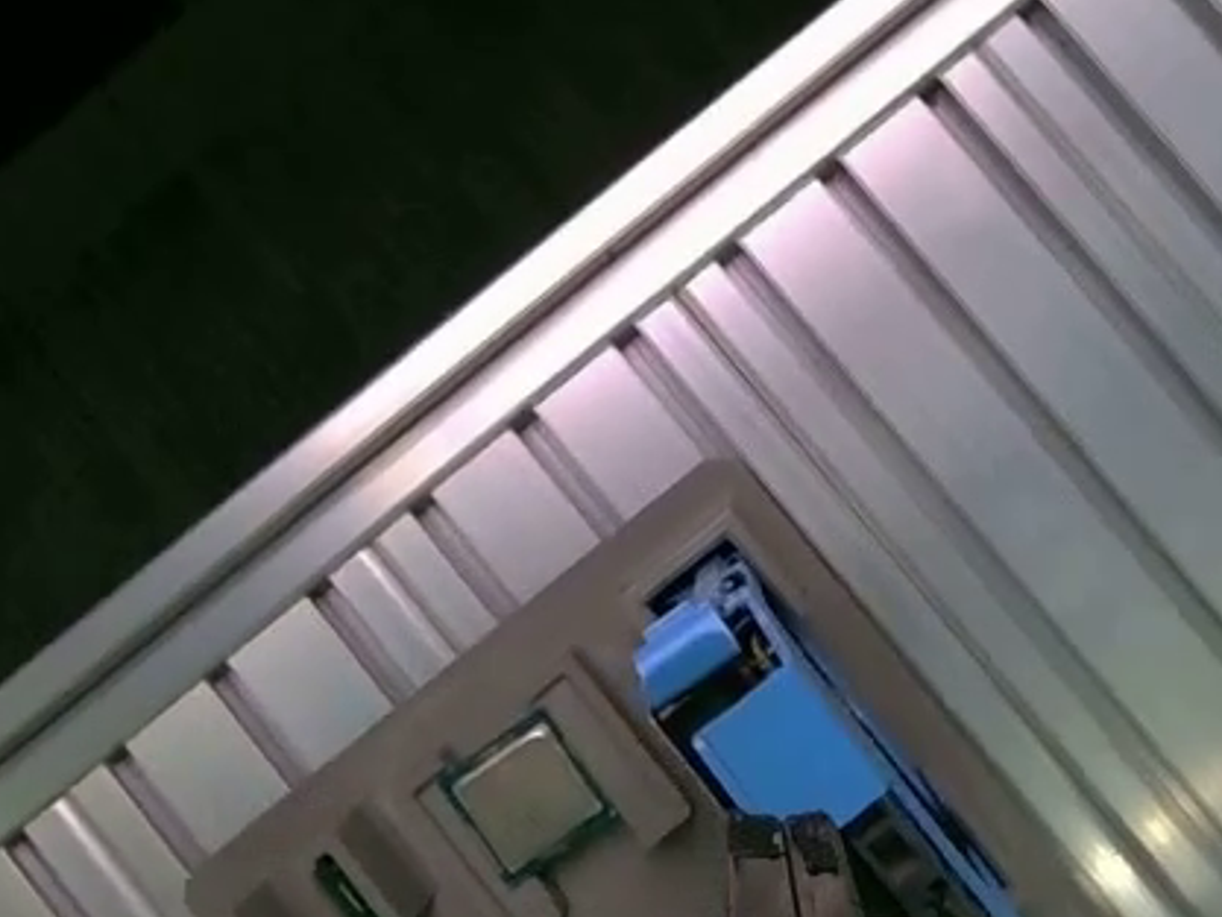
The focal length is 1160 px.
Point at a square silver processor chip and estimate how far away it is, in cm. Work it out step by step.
Location: (523, 795)
Endpoints: (491, 747), (565, 848)
Apparent size = √((565 - 491)² + (848 - 747)²) = 125 px
True size ≈ 3.5 cm
Distance = focal length × true size / apparent size = 1160 × 3.5 / 125 = 32.5 cm
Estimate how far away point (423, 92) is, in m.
1.166
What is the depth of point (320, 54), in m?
1.171
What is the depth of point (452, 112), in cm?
116.4
